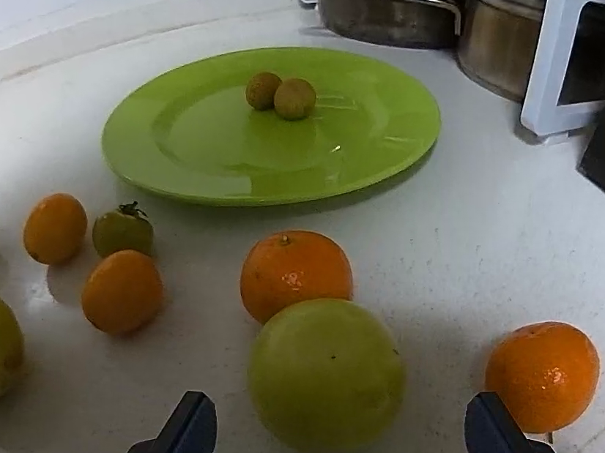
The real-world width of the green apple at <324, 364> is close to 0.043 metres.
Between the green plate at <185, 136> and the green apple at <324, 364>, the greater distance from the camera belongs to the green plate.
